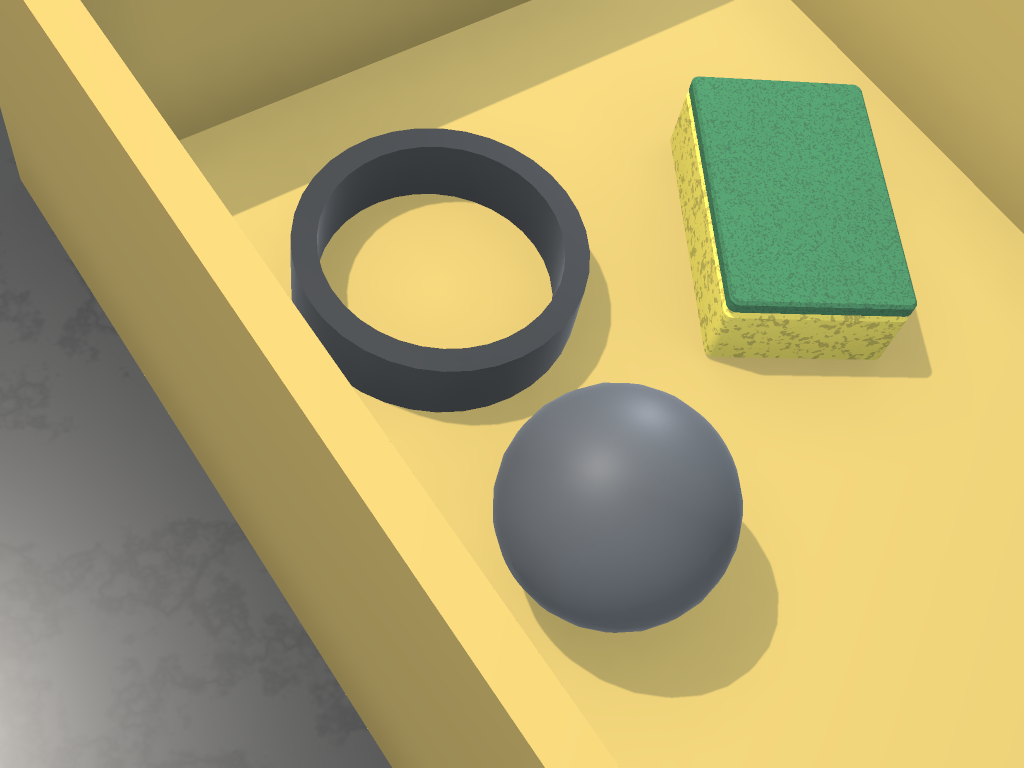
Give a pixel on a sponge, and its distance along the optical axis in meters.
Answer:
(788, 221), 0.413 meters

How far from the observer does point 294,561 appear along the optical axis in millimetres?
332

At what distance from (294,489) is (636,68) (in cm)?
25.2

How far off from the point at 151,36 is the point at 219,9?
0.89 inches

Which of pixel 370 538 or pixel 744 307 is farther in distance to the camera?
pixel 744 307

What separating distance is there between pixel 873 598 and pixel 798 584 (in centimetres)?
2.3

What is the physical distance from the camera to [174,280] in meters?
0.30

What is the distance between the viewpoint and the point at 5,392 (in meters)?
0.39

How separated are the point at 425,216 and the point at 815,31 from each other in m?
0.18

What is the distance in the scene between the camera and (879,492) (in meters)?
0.41

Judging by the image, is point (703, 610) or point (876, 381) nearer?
point (703, 610)

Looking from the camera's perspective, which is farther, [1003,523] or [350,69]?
[350,69]

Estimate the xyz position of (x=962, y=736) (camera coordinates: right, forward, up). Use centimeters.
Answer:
(12.6, 36.9, -9.9)

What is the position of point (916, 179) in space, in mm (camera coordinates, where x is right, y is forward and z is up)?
(146, 475, 74)

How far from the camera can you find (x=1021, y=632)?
388mm

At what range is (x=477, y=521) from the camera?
0.38 metres

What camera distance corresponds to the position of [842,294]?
40.1cm

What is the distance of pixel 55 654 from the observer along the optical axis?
348 millimetres
